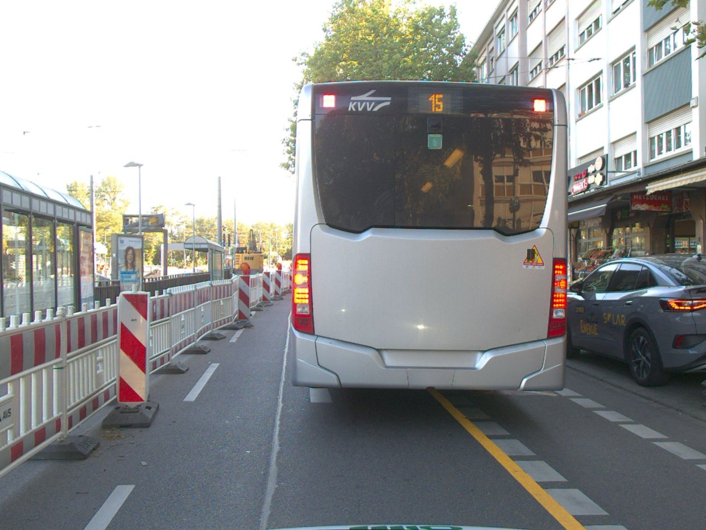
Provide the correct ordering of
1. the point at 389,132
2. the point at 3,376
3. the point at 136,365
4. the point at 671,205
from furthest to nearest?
the point at 671,205 → the point at 136,365 → the point at 389,132 → the point at 3,376

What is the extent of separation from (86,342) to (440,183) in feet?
11.9

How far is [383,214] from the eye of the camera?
6.25 meters

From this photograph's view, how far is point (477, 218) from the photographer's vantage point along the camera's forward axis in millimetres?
6305

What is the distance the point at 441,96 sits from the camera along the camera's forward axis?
20.9 ft

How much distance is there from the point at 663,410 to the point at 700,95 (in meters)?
14.1

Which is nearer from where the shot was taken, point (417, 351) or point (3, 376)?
point (3, 376)

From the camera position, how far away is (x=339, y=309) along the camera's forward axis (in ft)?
20.6

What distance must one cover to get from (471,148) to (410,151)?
545 mm

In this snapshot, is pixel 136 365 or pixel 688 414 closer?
pixel 136 365

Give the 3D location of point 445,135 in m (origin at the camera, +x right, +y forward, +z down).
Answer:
(0.82, 6.29, -1.09)

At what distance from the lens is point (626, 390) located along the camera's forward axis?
878 centimetres

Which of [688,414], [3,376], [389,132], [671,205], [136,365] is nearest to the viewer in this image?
[3,376]

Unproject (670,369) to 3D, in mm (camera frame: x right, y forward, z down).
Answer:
(3867, 8601, 1205)

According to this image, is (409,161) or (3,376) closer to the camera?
(3,376)

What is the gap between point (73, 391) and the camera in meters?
6.61

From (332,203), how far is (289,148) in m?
39.2

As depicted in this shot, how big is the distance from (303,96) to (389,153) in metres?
0.89

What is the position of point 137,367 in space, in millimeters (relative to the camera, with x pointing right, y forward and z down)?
(-2088, 6947, 946)

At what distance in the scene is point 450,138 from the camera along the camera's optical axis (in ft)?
20.5

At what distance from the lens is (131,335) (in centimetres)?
694

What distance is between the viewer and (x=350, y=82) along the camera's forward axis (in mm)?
6325

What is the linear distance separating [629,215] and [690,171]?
27.8 feet
